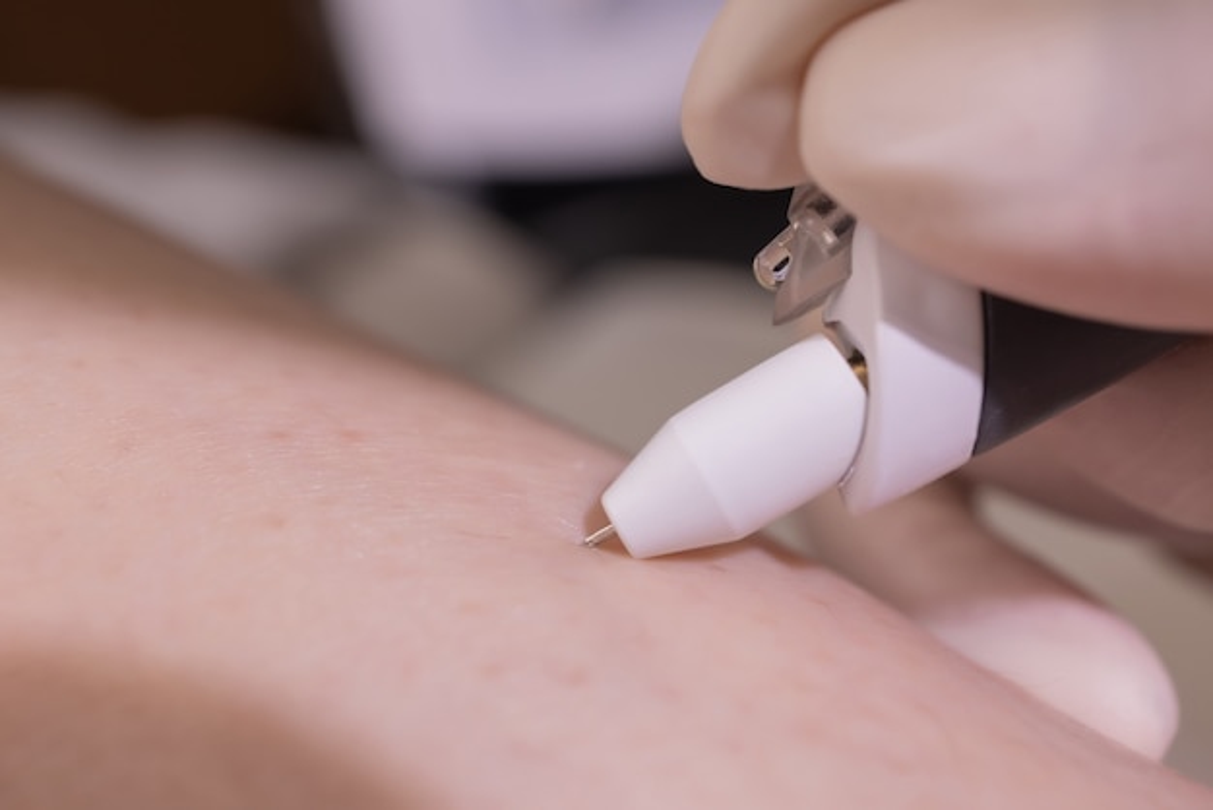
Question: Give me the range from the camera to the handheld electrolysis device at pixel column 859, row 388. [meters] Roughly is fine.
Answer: About 0.15 m.

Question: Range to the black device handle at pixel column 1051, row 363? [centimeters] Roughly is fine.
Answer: Roughly 15 cm from the viewpoint.

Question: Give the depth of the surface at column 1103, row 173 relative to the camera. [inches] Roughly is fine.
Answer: About 6 in from the camera.

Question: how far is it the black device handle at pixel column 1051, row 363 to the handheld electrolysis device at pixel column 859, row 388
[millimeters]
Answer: About 15 mm apart.

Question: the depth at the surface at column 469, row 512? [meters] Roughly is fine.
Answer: I'd say 0.17 m.

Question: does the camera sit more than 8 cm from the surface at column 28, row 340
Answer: yes

